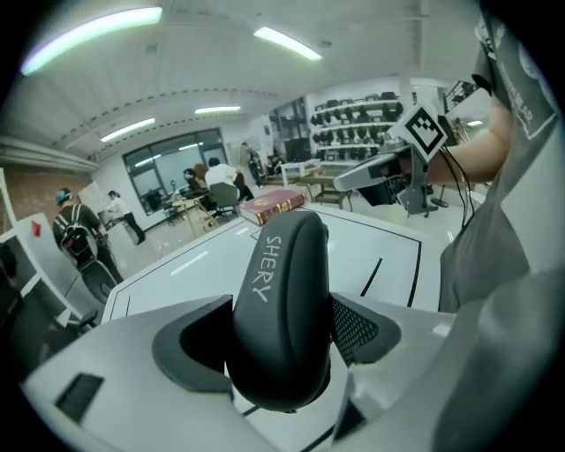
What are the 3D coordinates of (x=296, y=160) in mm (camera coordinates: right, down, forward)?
(325, -1428, 2654)

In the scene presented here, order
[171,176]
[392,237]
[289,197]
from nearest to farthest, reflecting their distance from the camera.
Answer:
[392,237], [289,197], [171,176]

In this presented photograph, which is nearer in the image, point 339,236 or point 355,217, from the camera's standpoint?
point 339,236

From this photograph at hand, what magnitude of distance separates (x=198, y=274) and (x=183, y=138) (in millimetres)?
5410

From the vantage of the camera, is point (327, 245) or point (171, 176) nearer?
point (327, 245)

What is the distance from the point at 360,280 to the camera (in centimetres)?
20.0

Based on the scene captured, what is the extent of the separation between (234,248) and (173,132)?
5313mm

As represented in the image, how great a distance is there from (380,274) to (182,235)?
310.8 centimetres

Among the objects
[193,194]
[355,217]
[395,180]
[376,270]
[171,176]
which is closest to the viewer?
[395,180]

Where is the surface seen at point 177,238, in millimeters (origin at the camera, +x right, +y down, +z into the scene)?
(-2085, 235, 2281)

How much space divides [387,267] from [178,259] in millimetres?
530

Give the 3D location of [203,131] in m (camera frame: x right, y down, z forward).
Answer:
(-2.779, -3.427, 3.792)

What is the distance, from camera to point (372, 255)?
0.238 metres

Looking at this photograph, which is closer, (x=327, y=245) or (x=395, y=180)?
(x=395, y=180)

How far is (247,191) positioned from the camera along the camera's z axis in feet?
7.661

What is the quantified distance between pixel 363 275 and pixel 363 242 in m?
0.097

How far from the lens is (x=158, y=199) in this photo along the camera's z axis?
11.106 ft

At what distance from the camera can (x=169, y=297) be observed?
227 millimetres

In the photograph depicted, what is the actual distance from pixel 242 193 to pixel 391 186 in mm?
2252

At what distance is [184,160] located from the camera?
3.681 metres

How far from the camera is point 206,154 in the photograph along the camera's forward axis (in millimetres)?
4155

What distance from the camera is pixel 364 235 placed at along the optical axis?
0.296 metres

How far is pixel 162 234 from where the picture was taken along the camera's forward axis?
267.4 cm
